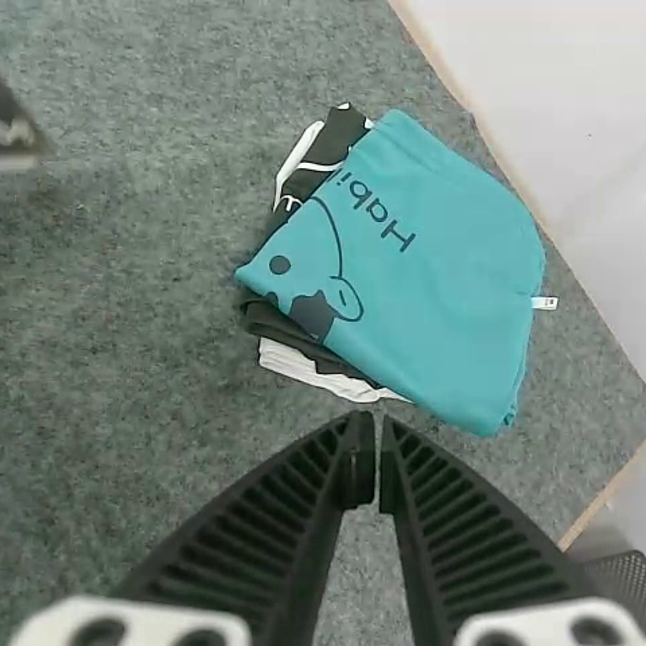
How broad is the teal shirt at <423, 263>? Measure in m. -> ~0.139 m
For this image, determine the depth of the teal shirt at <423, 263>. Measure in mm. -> ~328 mm
